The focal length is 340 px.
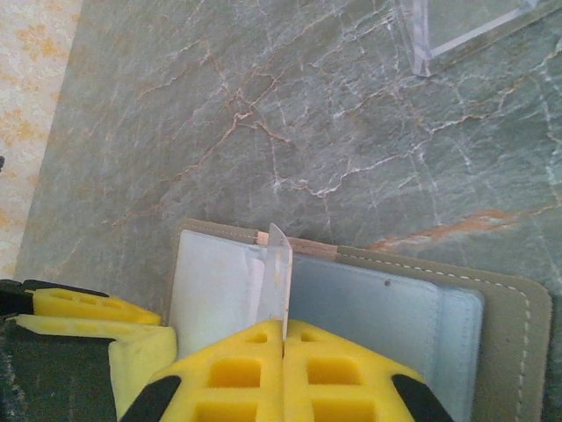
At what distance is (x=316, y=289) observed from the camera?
113 mm

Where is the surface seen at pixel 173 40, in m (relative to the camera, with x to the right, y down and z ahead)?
(-0.085, -0.129, 0.262)

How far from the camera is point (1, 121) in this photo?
0.517 meters

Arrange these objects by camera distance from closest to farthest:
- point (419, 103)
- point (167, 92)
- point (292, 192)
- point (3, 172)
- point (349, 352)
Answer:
point (349, 352)
point (419, 103)
point (292, 192)
point (167, 92)
point (3, 172)

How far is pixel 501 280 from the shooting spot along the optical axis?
8.8 centimetres

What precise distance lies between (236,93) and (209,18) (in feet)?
0.262

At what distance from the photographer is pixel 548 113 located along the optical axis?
0.089 m

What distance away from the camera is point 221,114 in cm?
19.4

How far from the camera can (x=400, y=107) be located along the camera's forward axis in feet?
0.389

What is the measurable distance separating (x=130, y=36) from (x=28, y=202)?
1.207 feet

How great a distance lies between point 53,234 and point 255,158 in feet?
1.067

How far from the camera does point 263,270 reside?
13.1cm

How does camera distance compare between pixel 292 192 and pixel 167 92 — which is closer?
pixel 292 192

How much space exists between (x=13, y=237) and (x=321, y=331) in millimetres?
624

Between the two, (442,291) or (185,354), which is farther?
(185,354)

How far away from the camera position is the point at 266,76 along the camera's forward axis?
173 millimetres

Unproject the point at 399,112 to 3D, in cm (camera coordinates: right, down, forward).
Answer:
(4.0, -3.3, 11.8)
